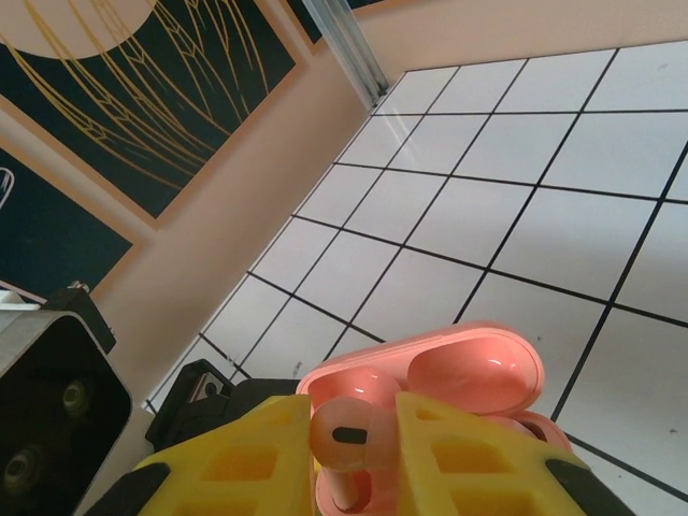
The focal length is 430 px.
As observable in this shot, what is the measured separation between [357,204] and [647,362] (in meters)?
0.344

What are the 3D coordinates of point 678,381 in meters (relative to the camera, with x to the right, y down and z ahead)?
(0.204, 0.072, 0.256)

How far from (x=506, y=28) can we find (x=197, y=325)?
1.773 ft

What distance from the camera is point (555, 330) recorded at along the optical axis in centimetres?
31.3

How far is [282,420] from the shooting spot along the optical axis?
79 millimetres

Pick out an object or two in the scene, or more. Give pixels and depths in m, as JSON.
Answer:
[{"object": "open lid", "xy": [462, 370], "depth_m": 0.099}]

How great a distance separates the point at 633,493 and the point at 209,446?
27.0cm

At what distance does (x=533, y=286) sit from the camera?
1.124ft

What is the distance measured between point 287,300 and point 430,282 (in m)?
0.176

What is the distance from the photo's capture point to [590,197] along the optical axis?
14.27 inches

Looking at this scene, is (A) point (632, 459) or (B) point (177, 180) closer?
(A) point (632, 459)

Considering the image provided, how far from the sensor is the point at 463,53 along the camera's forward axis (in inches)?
22.79

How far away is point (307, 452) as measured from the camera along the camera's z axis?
0.068 meters

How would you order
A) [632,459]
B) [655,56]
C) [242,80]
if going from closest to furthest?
[632,459]
[655,56]
[242,80]

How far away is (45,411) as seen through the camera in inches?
3.64

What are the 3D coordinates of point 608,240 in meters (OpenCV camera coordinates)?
(0.209, -0.018, 0.332)

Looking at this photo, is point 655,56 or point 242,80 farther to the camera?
point 242,80

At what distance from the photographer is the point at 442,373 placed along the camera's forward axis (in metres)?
0.100
